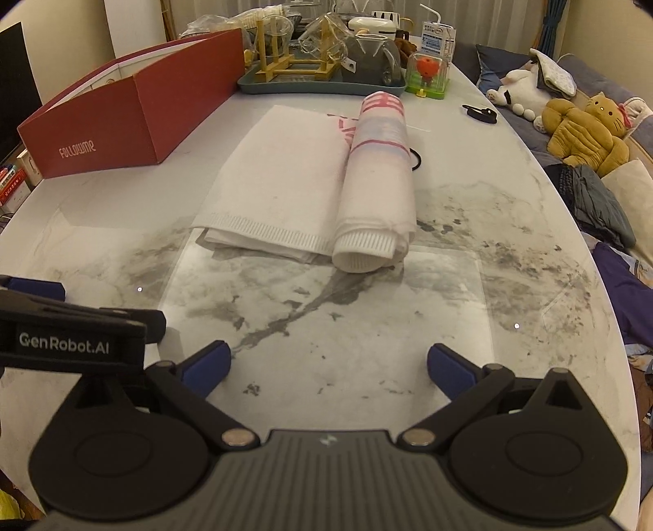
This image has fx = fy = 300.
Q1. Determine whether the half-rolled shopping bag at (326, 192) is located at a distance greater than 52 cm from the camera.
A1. No.

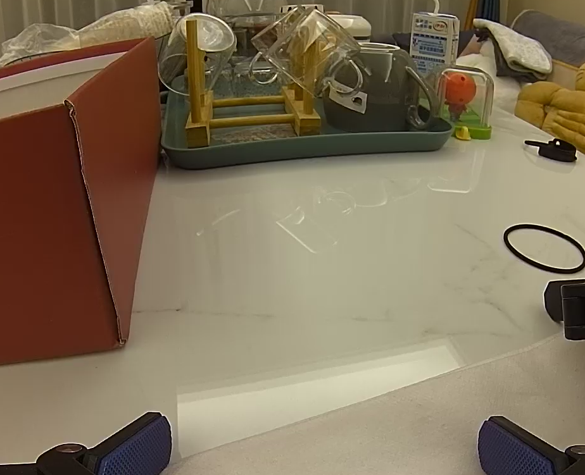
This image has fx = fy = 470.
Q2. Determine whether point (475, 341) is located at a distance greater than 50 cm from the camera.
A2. No.

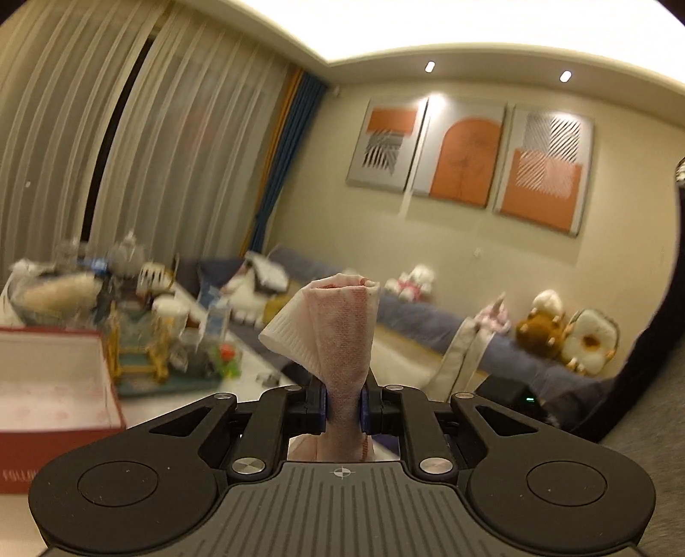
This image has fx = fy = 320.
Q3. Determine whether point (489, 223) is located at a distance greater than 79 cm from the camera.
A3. Yes.

